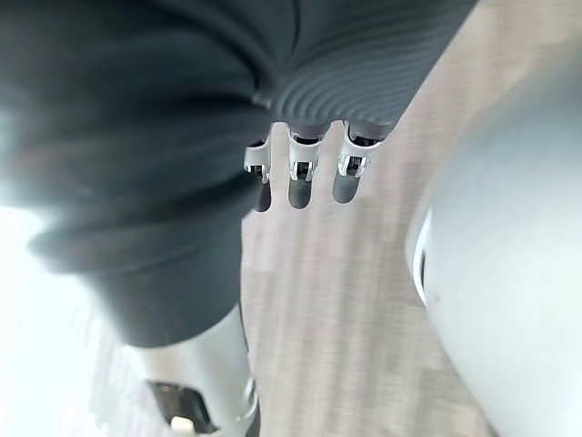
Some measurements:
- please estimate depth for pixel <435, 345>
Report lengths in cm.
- 50.9 centimetres.
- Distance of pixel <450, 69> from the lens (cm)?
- 54.6 centimetres.
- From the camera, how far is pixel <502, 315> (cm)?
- 10.4 centimetres.
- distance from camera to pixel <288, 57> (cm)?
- 6.1 centimetres.
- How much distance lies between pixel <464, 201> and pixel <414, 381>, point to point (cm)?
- 52.8 centimetres.
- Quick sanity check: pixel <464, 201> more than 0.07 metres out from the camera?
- Yes.
